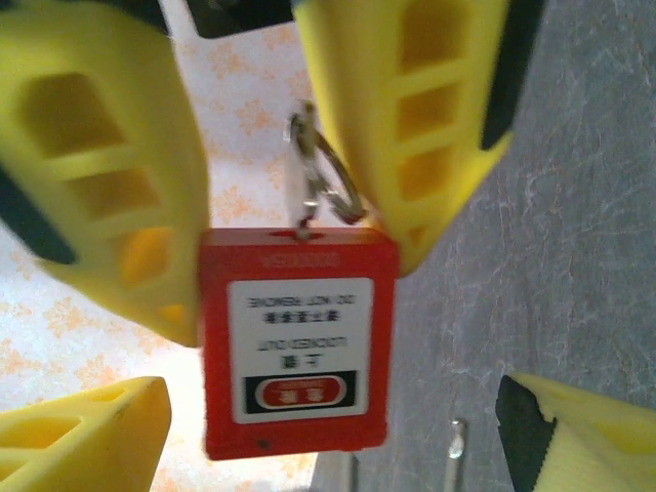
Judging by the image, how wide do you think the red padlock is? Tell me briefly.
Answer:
About 3.6 cm.
